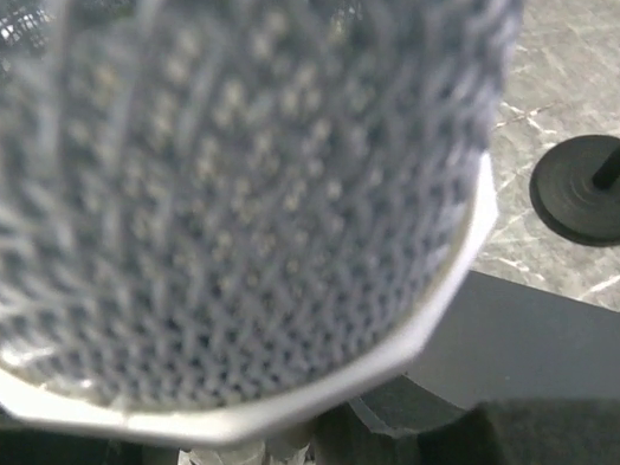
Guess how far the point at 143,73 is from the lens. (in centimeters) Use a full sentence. The point at 143,73 lies at roughly 4.5 cm from the camera.
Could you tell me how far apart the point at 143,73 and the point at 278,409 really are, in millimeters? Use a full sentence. The estimated distance from the point at 278,409 to the point at 143,73 is 44 mm.
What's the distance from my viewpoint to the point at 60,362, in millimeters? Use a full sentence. In camera coordinates, the point at 60,362 has a depth of 57 mm.
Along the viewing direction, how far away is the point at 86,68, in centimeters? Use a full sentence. Seen from the camera, the point at 86,68 lies at a depth of 4.4 cm.
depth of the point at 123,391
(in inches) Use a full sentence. The z-distance from the camera to the point at 123,391 is 2.4 in.
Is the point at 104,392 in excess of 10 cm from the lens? no
